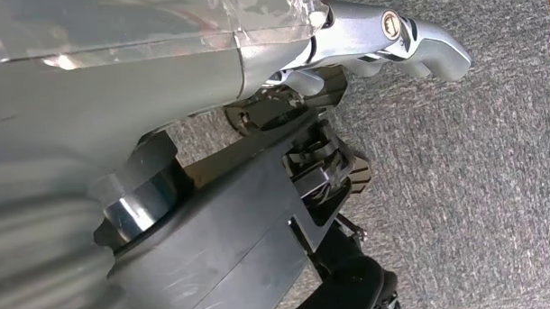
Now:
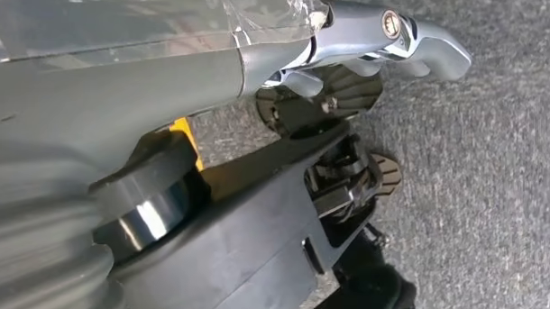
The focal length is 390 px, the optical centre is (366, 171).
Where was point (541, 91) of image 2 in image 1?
[513, 74]
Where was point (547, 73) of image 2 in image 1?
[515, 56]
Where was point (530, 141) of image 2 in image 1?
[513, 123]
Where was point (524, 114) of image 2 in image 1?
[501, 99]
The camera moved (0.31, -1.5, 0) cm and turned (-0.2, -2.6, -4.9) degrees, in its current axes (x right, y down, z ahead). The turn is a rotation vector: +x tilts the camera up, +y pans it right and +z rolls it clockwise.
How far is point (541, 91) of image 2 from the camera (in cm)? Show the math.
Match in image 1: (513, 74)
Lens distortion: small
With the camera's turn undone = (513, 74) rotated by (0.2, 2.6, 4.9) degrees = (542, 85)
Shift in y = 85 − 91 = -6 px, too small to triangulate
Depth by eye ≈ 56.3 cm
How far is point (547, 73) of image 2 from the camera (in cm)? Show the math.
Match in image 1: (515, 56)
Lens distortion: small
With the camera's turn undone = (515, 56) rotated by (0.2, 2.6, 4.9) degrees = (545, 66)
Shift in y = 66 − 73 = -7 px, too small to triangulate
Depth by eye ≈ 55.1 cm
